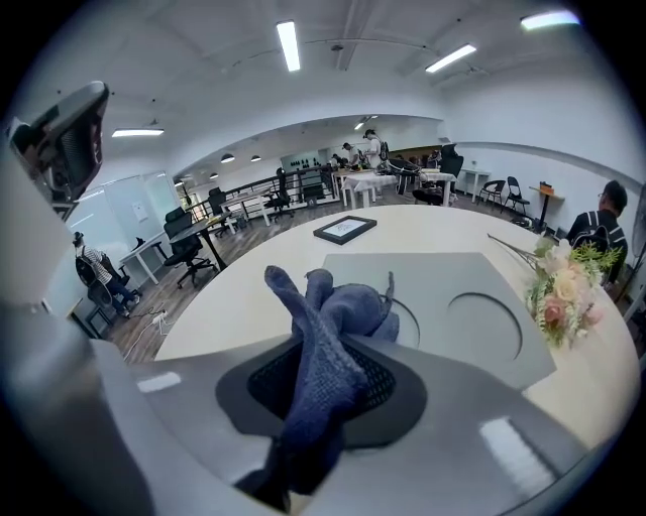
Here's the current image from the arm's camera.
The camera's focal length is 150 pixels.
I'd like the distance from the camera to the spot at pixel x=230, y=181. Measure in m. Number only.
4.94

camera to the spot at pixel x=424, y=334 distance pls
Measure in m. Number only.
0.11

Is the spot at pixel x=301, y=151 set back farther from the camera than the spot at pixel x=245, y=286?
Yes

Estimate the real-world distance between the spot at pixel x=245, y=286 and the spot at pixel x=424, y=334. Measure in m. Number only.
0.30

